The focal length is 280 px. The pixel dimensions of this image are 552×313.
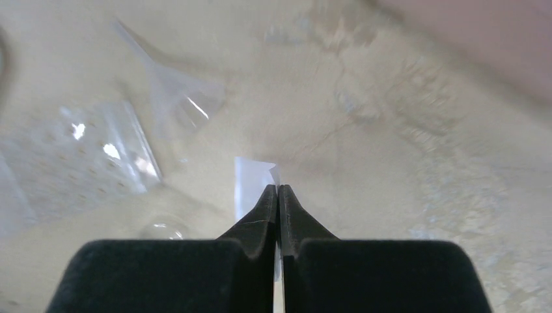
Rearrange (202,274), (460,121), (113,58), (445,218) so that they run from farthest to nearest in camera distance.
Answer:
1. (445,218)
2. (460,121)
3. (113,58)
4. (202,274)

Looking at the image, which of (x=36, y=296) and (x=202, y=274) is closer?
(x=202, y=274)

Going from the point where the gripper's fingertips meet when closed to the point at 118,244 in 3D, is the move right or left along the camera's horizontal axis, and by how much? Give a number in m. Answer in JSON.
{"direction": "left", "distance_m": 0.018}

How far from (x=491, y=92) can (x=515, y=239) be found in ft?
0.504

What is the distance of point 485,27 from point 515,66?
0.143 feet

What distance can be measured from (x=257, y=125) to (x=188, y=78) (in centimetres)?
7.0

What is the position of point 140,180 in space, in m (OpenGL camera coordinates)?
(-0.129, -0.018, -0.258)

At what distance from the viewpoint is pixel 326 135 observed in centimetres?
25.3

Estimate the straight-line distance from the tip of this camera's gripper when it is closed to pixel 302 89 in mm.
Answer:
122

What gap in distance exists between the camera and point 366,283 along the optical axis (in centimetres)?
3.2

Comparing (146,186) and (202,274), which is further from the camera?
(146,186)

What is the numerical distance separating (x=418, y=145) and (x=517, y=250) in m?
0.160

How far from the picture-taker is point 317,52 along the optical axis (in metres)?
0.236

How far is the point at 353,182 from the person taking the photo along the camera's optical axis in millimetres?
264

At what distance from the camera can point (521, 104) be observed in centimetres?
25.1

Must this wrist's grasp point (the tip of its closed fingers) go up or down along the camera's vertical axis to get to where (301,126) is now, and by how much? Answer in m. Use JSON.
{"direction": "up", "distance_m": 0.046}

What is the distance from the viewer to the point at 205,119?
247 millimetres

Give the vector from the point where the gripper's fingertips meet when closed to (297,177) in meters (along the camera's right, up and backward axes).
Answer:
(0.016, 0.000, -0.112)

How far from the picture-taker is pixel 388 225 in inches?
10.84

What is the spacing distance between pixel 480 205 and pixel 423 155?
0.081m

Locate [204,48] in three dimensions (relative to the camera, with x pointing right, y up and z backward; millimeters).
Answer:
(-64, 93, -233)

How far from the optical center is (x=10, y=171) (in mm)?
252

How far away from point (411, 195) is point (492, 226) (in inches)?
3.69

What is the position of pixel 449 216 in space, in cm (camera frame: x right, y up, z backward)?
(16.5, -5.4, -27.5)

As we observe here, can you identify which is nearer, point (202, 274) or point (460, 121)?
point (202, 274)

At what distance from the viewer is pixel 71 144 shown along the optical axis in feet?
0.813

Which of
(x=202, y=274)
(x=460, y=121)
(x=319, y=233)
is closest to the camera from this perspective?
(x=202, y=274)
